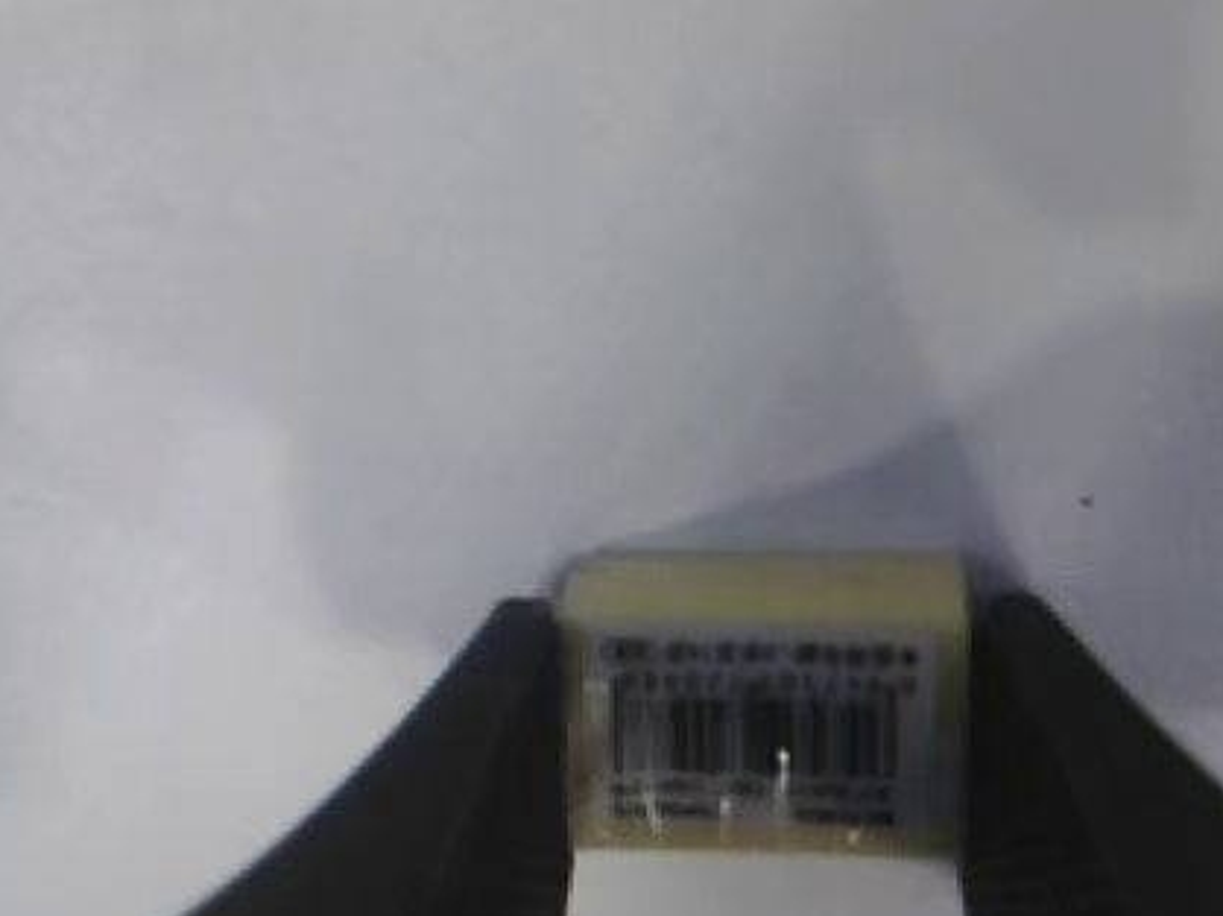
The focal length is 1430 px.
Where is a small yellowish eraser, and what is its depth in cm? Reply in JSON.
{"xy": [756, 700], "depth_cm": 10.9}
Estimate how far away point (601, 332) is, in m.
0.11
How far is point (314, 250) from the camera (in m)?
0.12
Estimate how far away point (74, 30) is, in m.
0.11
